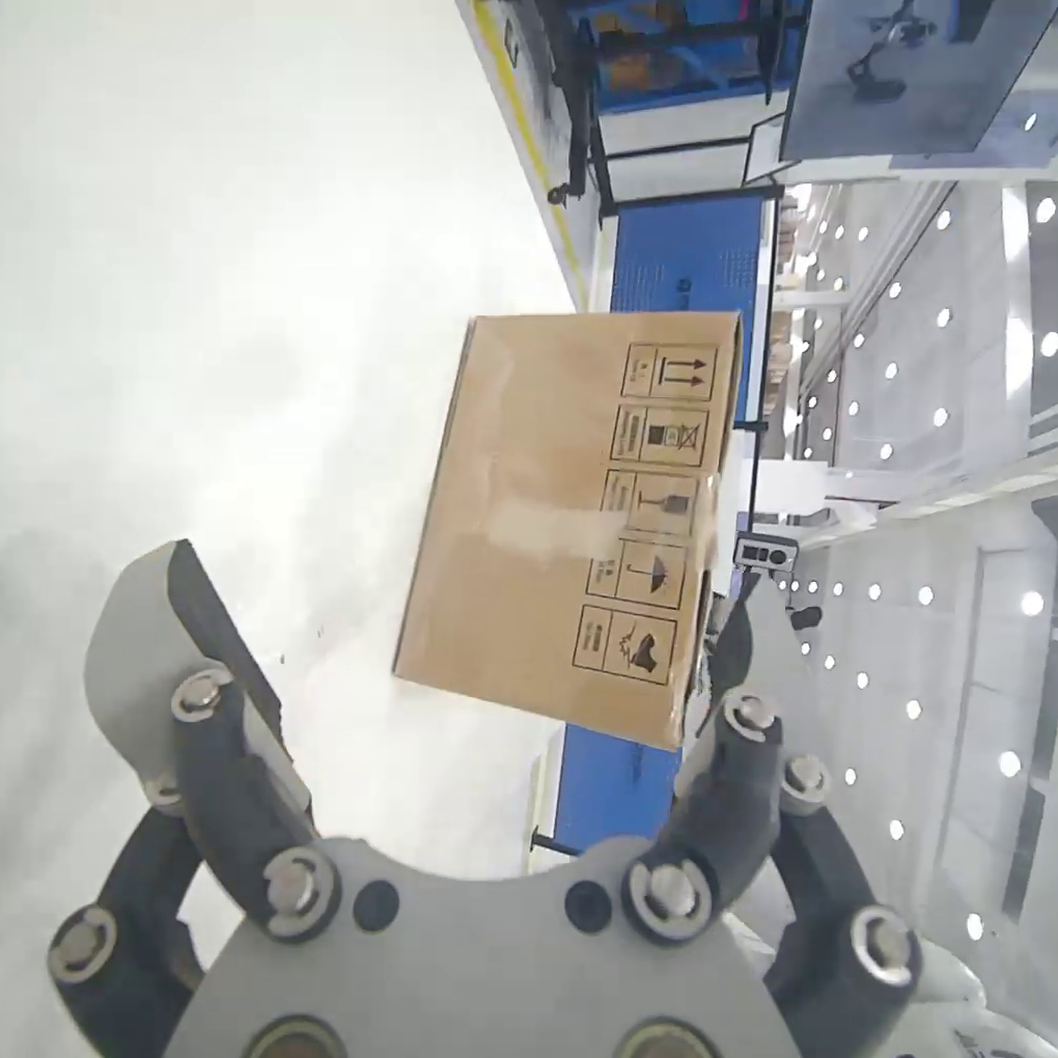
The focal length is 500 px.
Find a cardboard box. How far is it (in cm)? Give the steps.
Pixel: (567, 534)
Endpoints: (535, 712), (607, 315)
Size in pixels = sqrt((607 - 535)^2 + (712 - 315)^2) = 403 px
True size: about 22.5 cm
Distance from the camera = focal length * true size / size in pixels = 500 * 22.5 / 403 = 27.9 cm
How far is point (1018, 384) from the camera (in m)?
3.333
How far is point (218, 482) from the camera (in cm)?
16.2
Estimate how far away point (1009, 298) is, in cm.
340.2
